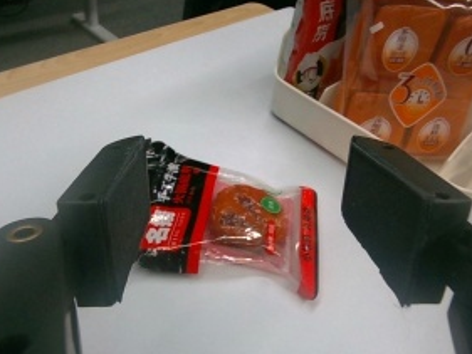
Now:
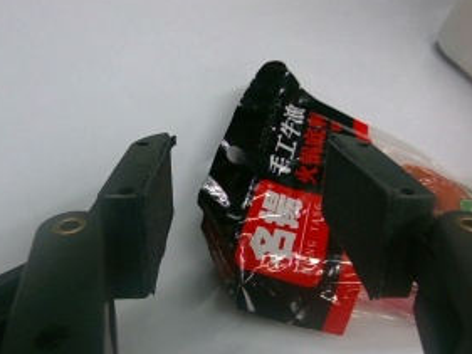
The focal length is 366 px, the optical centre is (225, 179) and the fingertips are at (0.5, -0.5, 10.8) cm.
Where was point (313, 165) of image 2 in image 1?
[182, 193]
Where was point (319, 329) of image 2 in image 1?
[184, 271]
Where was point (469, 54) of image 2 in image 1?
[287, 116]
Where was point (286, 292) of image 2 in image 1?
[164, 256]
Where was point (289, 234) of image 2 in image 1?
[166, 229]
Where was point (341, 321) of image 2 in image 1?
[194, 265]
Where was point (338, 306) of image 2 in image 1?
[191, 257]
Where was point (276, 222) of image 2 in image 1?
[160, 224]
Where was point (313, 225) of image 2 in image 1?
[179, 223]
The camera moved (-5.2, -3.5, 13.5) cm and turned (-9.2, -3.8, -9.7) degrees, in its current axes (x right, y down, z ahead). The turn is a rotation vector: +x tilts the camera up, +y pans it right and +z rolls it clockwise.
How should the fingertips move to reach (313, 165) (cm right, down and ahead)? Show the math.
Same point in image 1: (182, 193)
Lens distortion: small
Without the rotation = (182, 193) rotated by (9.2, 3.8, 9.7) degrees = (209, 129)
Parallax in x = 209 - 313 = -104 px
Pixels from centre = 209 - 225 = -16 px
Depth = (focal length × move right - pixels from centre × move ahead) / parallax = (366 × (-5.2) - (-16) × 13.5) / (-104) = (-1903.2 - (-216)) / (-104) = -1687.2 / (-104) = 16.2 cm
Right of the camera = (x - centre x) × depth / focal length = (313 - 225) × 16.2 / 366 = 3.9 cm
Down from the camera = (y - centre y) × depth / focal length = (165 - 179) × 16.2 / 366 = -0.6 cm
Offset = (right, down, depth) - fingertips = (3.9, -0.6, 16.2) - (0.5, -0.5, 10.8) = (3.4, -0.1, 5.4) cm
Between the fingers? no
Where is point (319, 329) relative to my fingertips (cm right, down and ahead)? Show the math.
Same point in image 1: (184, 271)
Lens distortion: small
Without the rotation = (184, 271) rotated by (9.2, 3.8, 9.7) degrees = (200, 204)
Parallax in y = 204 - 329 = -125 px
Pixels from centre = 204 - 179 = 25 px
Depth = (focal length × move down - pixels from centre × move ahead) / parallax = (366 × (-3.5) - 25 × 13.5) / (-125) = (-1281 - 337.5) / (-125) = -1618.5 / (-125) = 12.9 cm
Right of the camera = (x - centre x) × depth / focal length = (319 - 225) × 12.9 / 366 = 3.3 cm
Down from the camera = (y - centre y) × depth / focal length = (329 - 179) × 12.9 / 366 = 5.3 cm
Offset = (right, down, depth) - fingertips = (3.3, 5.3, 12.9) - (0.5, -0.5, 10.8) = (2.8, 5.8, 2.1) cm
Between the fingers? no
